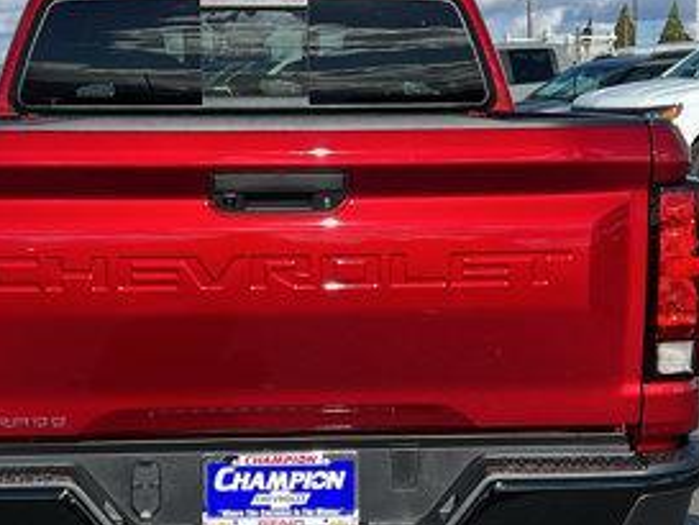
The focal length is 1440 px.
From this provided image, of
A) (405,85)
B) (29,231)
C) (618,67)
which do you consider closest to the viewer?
(29,231)

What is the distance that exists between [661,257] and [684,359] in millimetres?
250

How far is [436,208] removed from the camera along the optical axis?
318cm

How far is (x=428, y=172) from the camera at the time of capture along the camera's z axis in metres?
3.16

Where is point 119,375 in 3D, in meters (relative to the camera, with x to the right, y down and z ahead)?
(-0.51, 0.25, 3.17)

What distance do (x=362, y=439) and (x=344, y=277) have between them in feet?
1.26

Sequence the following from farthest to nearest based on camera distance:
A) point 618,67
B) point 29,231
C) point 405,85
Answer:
1. point 618,67
2. point 405,85
3. point 29,231

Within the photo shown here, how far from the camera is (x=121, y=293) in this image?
3.11 m

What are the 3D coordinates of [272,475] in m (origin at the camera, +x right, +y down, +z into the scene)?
(-0.17, 0.48, 3.24)

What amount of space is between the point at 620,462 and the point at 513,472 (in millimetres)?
264

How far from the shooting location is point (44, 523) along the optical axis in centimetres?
316

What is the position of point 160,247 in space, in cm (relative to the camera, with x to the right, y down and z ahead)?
(-41, -3, 311)

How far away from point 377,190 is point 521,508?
79cm

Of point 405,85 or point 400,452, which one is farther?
point 405,85

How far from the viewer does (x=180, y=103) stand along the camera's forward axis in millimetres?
4786

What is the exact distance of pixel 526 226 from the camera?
3.19 meters

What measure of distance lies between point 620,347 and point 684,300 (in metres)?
0.19

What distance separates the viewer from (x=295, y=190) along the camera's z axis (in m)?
3.17

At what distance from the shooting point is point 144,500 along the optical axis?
3.22 metres

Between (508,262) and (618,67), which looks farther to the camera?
(618,67)

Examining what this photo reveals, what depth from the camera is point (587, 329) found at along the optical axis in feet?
10.7

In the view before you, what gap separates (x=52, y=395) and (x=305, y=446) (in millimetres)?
579

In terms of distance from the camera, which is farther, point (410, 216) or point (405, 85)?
point (405, 85)
